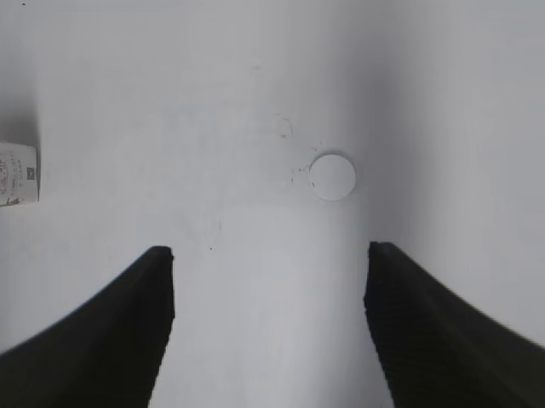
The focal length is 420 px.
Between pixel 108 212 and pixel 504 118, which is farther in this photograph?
pixel 108 212

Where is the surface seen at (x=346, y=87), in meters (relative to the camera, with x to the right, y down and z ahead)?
(0.060, -0.084, 0.347)

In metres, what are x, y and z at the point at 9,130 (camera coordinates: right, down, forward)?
(-0.244, -0.054, 0.389)

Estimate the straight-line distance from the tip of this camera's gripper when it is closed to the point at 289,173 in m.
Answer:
0.24

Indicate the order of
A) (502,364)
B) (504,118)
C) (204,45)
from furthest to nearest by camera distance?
(204,45) → (504,118) → (502,364)

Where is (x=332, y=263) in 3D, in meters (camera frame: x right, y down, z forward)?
(0.049, 0.063, 0.351)

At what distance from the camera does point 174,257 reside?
14.54 inches

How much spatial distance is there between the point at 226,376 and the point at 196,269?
9.7cm

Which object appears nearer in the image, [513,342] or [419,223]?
[513,342]

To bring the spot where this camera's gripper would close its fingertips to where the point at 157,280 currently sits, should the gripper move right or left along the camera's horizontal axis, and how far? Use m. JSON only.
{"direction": "left", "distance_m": 0.028}

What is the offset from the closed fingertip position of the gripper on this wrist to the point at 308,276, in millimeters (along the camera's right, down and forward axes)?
(30, 49, 233)

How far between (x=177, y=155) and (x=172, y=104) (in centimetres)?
4.6

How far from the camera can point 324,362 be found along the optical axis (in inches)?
13.93

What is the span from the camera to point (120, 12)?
1.222 feet

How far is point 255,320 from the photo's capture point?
36.1cm

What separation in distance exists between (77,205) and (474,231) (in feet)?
1.12

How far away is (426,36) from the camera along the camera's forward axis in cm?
33.8

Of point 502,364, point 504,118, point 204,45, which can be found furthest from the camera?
point 204,45

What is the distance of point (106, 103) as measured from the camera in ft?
1.23

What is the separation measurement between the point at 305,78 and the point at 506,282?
0.756 ft

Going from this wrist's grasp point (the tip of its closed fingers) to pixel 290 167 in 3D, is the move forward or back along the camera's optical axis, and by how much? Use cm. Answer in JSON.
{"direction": "forward", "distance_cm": 23.4}

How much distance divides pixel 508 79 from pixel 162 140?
0.947 feet

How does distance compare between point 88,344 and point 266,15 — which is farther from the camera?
point 266,15

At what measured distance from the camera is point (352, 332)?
0.35 m

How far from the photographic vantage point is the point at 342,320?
1.152 ft

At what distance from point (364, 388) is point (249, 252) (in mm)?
148

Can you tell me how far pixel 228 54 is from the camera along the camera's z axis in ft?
1.18
